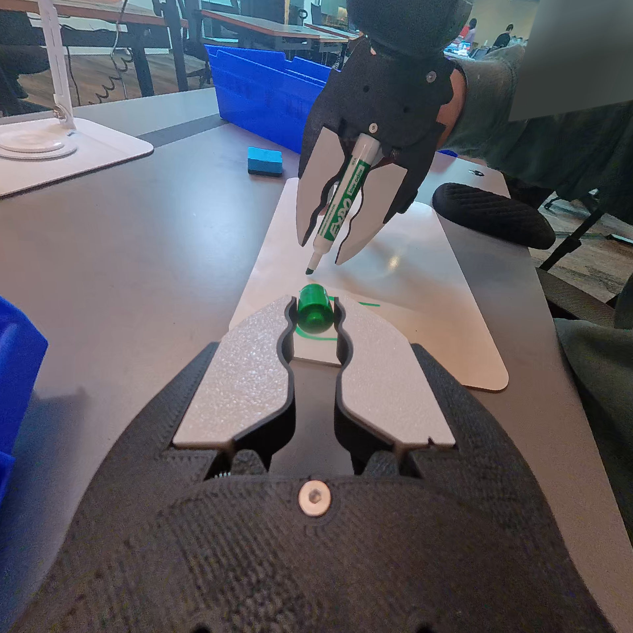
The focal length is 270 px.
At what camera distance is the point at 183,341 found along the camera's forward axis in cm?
19.2

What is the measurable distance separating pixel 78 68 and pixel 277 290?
455.8 centimetres

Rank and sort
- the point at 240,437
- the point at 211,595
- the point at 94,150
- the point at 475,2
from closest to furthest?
the point at 211,595, the point at 240,437, the point at 94,150, the point at 475,2

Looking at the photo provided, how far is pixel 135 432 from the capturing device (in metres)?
0.065

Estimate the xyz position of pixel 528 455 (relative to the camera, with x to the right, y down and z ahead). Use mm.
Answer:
(143, 94, 179)

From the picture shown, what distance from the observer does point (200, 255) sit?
0.256 meters

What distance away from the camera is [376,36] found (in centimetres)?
11.4

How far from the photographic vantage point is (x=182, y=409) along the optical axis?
7.1 centimetres

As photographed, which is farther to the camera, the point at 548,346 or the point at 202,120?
the point at 202,120

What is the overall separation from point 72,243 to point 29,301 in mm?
71

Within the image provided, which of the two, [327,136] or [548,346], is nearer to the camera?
[327,136]

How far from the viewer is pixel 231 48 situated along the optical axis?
1.614 ft

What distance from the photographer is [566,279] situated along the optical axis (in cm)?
181.9

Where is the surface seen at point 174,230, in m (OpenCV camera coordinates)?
(-0.147, -0.089, 0.275)

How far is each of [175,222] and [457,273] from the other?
31.9cm

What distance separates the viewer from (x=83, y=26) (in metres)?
1.389

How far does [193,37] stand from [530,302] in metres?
4.850
